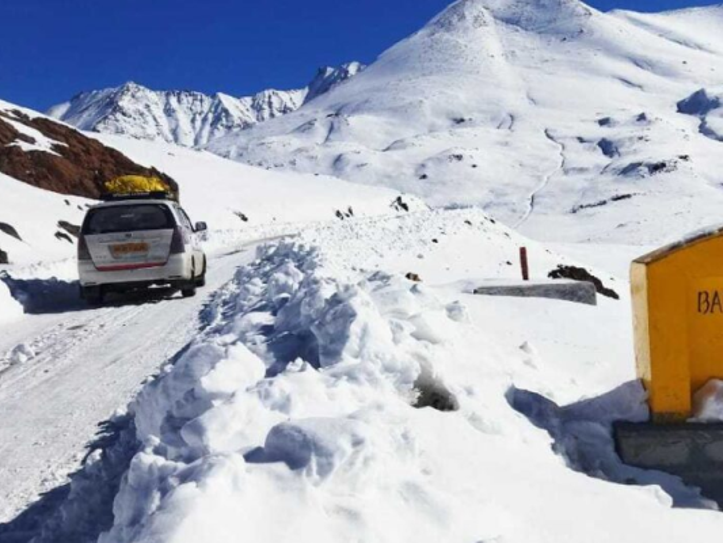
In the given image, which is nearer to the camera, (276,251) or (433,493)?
(433,493)

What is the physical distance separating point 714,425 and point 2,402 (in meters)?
5.44

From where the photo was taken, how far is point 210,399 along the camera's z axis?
4.18 meters

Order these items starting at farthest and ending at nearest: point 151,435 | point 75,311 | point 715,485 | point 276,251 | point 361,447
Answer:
point 276,251 → point 75,311 → point 715,485 → point 151,435 → point 361,447

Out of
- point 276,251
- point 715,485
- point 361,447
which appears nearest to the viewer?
point 361,447

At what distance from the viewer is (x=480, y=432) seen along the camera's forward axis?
4795mm

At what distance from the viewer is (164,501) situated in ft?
10.3

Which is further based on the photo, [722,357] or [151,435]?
[722,357]

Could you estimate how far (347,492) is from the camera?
340 centimetres

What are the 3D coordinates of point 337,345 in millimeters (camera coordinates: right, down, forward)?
(-145, 439, 5093)

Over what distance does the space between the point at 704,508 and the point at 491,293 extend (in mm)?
5913

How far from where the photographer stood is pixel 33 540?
4068mm

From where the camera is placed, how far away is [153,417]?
460 centimetres

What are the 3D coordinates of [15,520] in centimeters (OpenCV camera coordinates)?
(-182, 131, 454)

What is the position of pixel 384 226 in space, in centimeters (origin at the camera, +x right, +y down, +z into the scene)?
(75, -147, 2769)

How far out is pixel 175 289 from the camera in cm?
1416

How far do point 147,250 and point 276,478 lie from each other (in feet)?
31.2

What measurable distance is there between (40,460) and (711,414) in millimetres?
4268

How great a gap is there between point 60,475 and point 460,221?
24141 mm

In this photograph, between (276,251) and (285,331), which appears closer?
(285,331)

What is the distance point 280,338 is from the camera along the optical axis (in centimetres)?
568

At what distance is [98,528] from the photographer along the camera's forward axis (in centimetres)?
396

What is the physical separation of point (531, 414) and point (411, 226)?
844 inches
